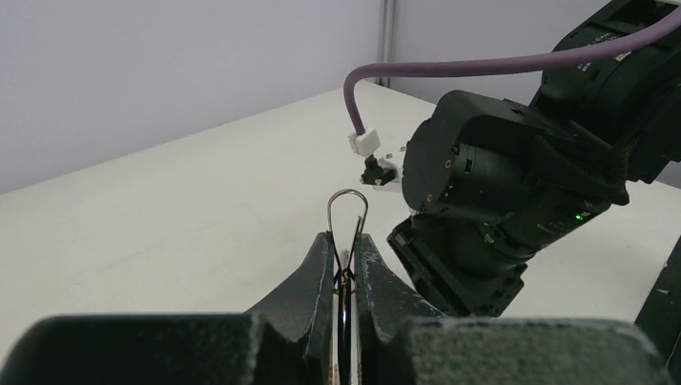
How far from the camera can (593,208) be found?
8.98 inches

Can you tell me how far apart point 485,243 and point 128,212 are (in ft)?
1.61

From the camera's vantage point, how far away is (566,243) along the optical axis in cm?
51.5

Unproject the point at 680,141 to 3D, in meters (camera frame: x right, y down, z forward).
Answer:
(0.170, -0.026, 0.198)

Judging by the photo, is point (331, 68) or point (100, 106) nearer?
point (100, 106)

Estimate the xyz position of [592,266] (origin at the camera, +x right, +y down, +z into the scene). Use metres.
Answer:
(0.302, 0.088, 0.481)

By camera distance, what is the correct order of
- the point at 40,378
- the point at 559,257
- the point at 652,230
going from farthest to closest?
the point at 652,230, the point at 559,257, the point at 40,378

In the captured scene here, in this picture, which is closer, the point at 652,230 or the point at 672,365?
the point at 672,365

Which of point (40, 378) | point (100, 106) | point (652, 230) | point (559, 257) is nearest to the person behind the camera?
point (40, 378)

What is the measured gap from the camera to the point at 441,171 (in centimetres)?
21.6

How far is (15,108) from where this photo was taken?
1.892ft

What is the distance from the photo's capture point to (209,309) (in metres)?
0.43

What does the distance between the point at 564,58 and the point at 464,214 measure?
0.10 meters

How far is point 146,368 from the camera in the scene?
3.1 centimetres

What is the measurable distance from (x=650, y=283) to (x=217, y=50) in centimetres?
72.5

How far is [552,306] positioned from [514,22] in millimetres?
553

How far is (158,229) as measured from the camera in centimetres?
54.3

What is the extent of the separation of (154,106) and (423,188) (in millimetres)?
611

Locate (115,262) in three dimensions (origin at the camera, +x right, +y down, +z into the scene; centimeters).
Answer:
(-26.3, 8.2, 49.0)

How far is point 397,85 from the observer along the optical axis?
1.00 meters

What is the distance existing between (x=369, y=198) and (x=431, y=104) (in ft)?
1.33

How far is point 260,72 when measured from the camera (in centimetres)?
81.0

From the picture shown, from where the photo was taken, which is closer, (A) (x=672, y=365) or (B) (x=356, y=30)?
(A) (x=672, y=365)
